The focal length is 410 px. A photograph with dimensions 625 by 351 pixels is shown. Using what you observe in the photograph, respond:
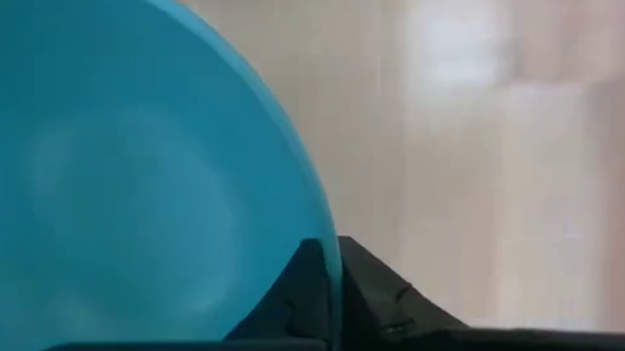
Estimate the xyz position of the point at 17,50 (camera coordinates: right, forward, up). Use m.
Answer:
(-0.079, 0.103, 0.033)

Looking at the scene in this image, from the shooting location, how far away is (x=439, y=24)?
0.595ft

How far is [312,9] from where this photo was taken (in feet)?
0.594

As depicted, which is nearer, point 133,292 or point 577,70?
point 133,292

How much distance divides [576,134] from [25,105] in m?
0.211

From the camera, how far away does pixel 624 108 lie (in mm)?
185

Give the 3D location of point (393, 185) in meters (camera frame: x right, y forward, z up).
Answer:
(0.036, 0.191, -0.005)

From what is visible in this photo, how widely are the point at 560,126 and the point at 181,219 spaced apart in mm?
164

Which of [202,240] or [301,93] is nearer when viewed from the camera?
[202,240]

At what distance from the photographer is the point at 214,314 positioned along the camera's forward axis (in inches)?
5.20

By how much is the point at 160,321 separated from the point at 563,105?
18.5cm

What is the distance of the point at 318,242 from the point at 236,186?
37 millimetres

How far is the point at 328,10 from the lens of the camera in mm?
181

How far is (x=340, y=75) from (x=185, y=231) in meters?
0.098

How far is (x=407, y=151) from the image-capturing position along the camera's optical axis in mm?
189

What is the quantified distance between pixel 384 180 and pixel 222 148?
0.091m

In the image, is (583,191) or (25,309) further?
(583,191)

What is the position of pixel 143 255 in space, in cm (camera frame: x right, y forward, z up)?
(-5.6, 13.2, -2.7)

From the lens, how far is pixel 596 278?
7.69 inches

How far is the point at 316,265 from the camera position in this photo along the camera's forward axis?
0.282 feet

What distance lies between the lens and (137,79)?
0.116 meters
